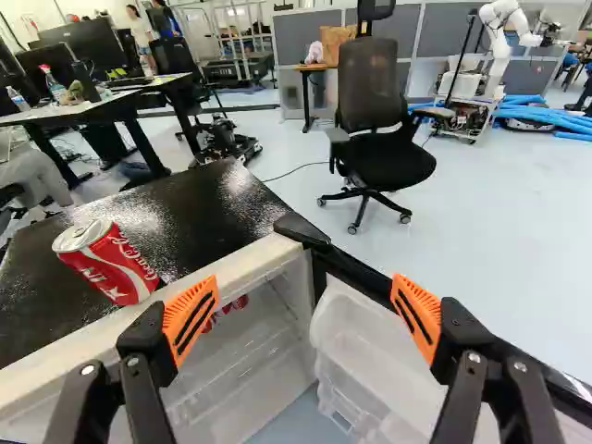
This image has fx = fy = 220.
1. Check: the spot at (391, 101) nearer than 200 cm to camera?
yes
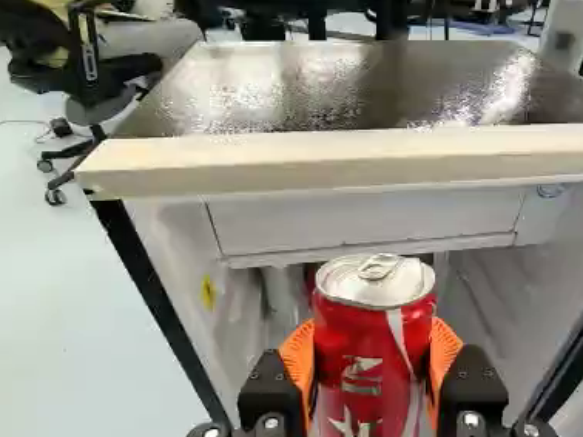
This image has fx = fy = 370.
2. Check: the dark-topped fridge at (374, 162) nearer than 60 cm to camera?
yes
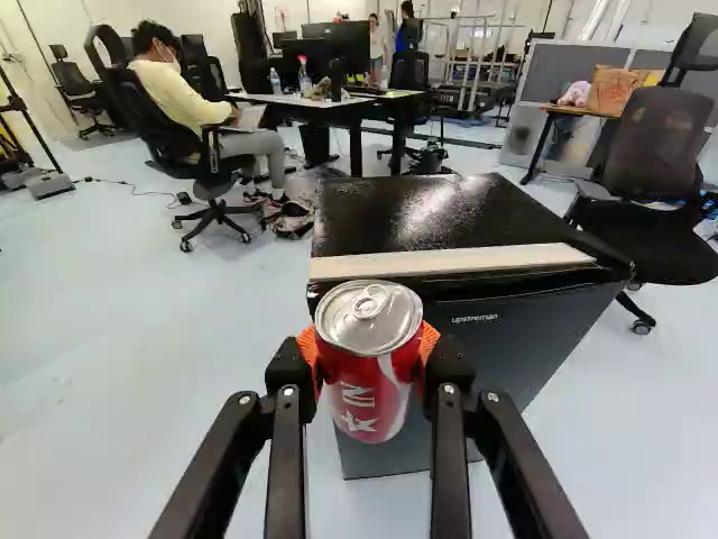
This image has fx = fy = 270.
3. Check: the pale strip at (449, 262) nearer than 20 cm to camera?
no
